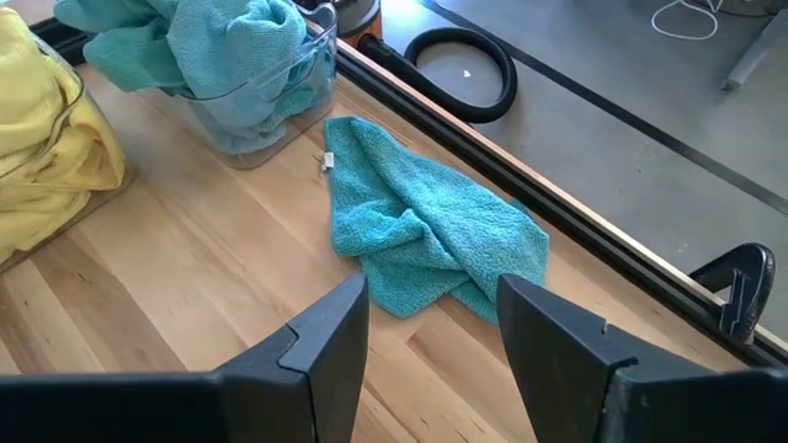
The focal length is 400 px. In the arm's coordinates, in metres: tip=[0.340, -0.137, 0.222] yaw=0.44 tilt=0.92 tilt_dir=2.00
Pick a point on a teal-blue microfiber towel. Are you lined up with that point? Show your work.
Teal-blue microfiber towel: pixel (434, 233)
Where the gripper would land if lowered straight down: (412, 408)
Error right in the picture ~ 0.020 m
Error up in the picture ~ 0.139 m
Picture right, in the arm's axes = (cos(yaw), sin(yaw)) = (cos(0.44), sin(0.44)) = (0.905, 0.426)
Picture up, in the arm's axes = (-sin(yaw), cos(yaw)) = (-0.426, 0.905)
Move = error right * picture right + error up * picture up = 0.020 * (0.905, 0.426) + 0.139 * (-0.426, 0.905) = (-0.041, 0.134) m
Goal = tip + move = (0.340, -0.137) + (-0.041, 0.134) = (0.299, -0.003) m
Distance to move = sqrt((-0.041)**2 + 0.134**2) = 0.140 m
Lined up (within 0.02 m)? 0.140 >= 0.02, so no
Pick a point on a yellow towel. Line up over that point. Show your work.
Yellow towel: pixel (51, 179)
Where the gripper would land if lowered straight down: (412, 408)
Error right in the picture ~ -0.313 m
Error up in the picture ~ 0.171 m
Picture right, in the arm's axes = (cos(yaw), sin(yaw)) = (cos(0.44), sin(0.44)) = (0.905, 0.426)
Picture up, in the arm's axes = (-sin(yaw), cos(yaw)) = (-0.426, 0.905)
Move = error right * picture right + error up * picture up = -0.313 * (0.905, 0.426) + 0.171 * (-0.426, 0.905) = (-0.356, 0.021) m
Goal = tip + move = (0.340, -0.137) + (-0.356, 0.021) = (-0.016, -0.116) m
Distance to move = sqrt((-0.356)**2 + 0.021**2) = 0.357 m
Lined up already (within 0.02 m)? 0.357 >= 0.02, so no
